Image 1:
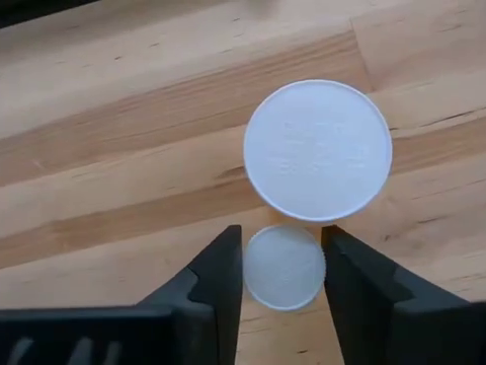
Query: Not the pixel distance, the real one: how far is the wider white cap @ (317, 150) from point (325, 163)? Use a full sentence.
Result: The straight-line distance between the wider white cap @ (317, 150) and point (325, 163) is 0.5 cm.
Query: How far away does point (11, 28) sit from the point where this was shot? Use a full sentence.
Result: The depth at point (11, 28) is 20.7 cm.
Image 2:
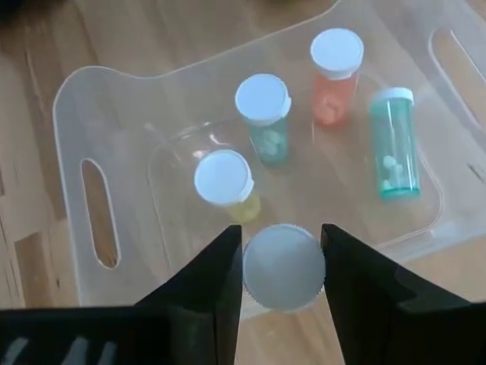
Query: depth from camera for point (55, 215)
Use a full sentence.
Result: The depth of point (55, 215) is 22.8 cm.
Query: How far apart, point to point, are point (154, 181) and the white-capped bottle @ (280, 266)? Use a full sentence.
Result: Taking depth into account, point (154, 181) and the white-capped bottle @ (280, 266) are 15.0 cm apart.
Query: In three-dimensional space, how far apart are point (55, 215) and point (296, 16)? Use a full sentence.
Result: The 3D distance between point (55, 215) and point (296, 16) comes to 22.1 cm.
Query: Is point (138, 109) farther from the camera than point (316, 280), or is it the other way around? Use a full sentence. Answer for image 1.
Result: Of point (138, 109) and point (316, 280), the camera is farther from point (138, 109).
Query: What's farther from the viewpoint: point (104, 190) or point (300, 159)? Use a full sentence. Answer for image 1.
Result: Between point (104, 190) and point (300, 159), the object deeper in the scene is point (104, 190).
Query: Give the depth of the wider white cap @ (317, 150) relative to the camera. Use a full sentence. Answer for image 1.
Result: The wider white cap @ (317, 150) is at a depth of 10.1 cm.
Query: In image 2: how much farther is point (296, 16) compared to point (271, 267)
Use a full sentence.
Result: Along the viewing axis, point (296, 16) lies beyond point (271, 267) by 14.8 cm.
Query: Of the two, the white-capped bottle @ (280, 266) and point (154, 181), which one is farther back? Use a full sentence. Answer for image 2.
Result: For the white-capped bottle @ (280, 266) versus point (154, 181), the deeper object is point (154, 181).
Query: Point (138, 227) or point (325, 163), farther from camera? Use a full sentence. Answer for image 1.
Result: Of point (138, 227) and point (325, 163), the one sitting further away is point (138, 227).
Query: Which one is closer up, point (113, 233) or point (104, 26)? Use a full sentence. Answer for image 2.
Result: Out of point (113, 233) and point (104, 26), closest to the camera is point (113, 233).
